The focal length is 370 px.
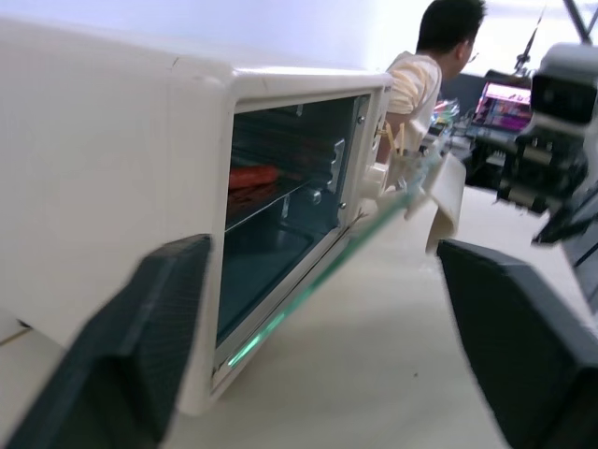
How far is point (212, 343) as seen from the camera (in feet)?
0.56

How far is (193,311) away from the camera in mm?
88

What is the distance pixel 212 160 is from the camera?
0.423ft

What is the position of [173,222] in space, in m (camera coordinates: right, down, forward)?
(-0.049, -0.002, 0.145)

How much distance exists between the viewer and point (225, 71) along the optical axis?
12.2 cm

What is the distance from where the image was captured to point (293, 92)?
0.555 ft

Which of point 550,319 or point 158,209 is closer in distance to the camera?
point 550,319

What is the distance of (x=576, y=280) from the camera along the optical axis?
1.399ft

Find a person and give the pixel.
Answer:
[425,65]

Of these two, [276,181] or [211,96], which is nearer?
[211,96]

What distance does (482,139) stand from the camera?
28.5 cm

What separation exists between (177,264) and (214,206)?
0.200 feet

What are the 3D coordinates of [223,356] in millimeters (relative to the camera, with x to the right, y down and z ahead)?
(-42, 73, 206)

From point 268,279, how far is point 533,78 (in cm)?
25.2

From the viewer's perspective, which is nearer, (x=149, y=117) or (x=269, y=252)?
(x=149, y=117)

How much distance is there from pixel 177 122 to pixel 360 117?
10.46 inches

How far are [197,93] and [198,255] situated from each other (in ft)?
0.19

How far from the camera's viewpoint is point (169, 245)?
9.3 centimetres
